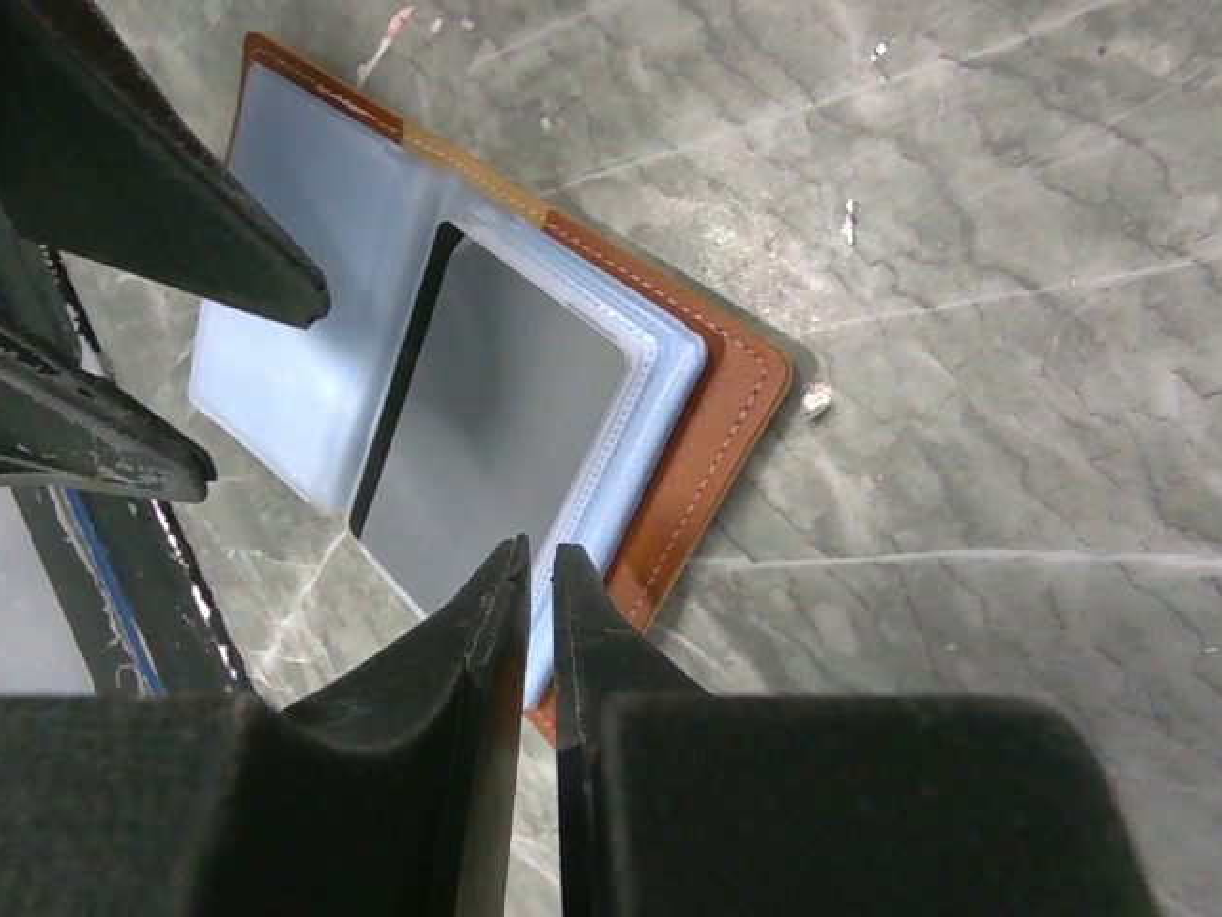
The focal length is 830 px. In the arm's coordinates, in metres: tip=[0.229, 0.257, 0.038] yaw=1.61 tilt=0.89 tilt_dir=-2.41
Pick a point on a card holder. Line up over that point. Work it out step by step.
Card holder: pixel (619, 392)
Spot straight below the gripper: (624, 522)
Offset right in the picture ~ 0.006 m
Offset up in the picture ~ 0.029 m
Picture right, in the arm's axes = (cos(yaw), sin(yaw)) = (cos(1.61), sin(1.61)) = (-0.039, 0.999)
Picture up, in the arm's axes = (-sin(yaw), cos(yaw)) = (-0.999, -0.039)
Move = offset right * picture right + offset up * picture up = 0.006 * (-0.039, 0.999) + 0.029 * (-0.999, -0.039) = (-0.029, 0.005) m
New position = tip + move = (0.229, 0.257) + (-0.029, 0.005) = (0.200, 0.262) m
Distance to move = sqrt((-0.029)**2 + 0.005**2) = 0.029 m
Lined up to begin with (within 0.02 m)? 0.029 >= 0.02, so no
